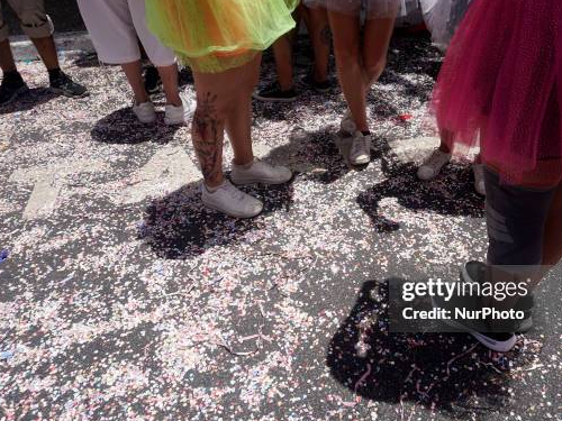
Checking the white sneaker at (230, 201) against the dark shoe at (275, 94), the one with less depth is the white sneaker.
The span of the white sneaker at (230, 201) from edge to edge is 11 cm.
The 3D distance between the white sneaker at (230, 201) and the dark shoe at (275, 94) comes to 112 cm.
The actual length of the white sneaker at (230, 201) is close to 25 cm.
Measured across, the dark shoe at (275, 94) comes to 9 cm.
